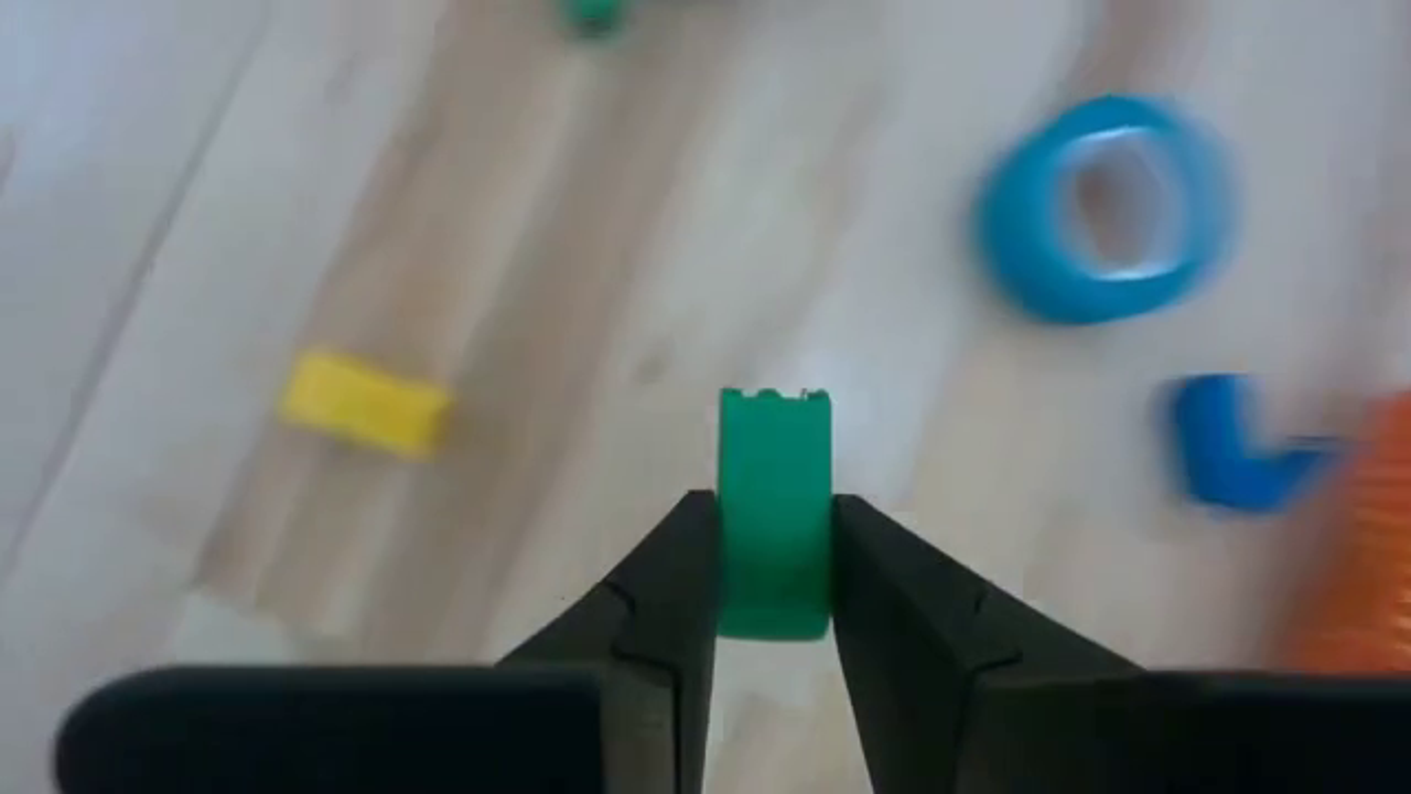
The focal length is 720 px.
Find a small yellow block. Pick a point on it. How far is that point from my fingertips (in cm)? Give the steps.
Where the fingertips would meet: at (775, 522), depth ≈ 10.9 cm
Small yellow block: at (380, 409), depth ≈ 18.4 cm
Ahead = object depth - fingertip depth = 18.4 - 10.9 = 7.5 cm
Right of the fingertips ≈ -9.5 cm
Down from the fingertips ≈ -1.6 cm
Total distance = sqrt(ahead^2 + right^2 + down^2) = sqrt(7.5^2 + (-9.5)^2 + (-1.6)^2) = 12.2 cm
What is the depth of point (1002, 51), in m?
0.22
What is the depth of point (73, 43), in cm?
19.5
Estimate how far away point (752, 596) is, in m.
0.10
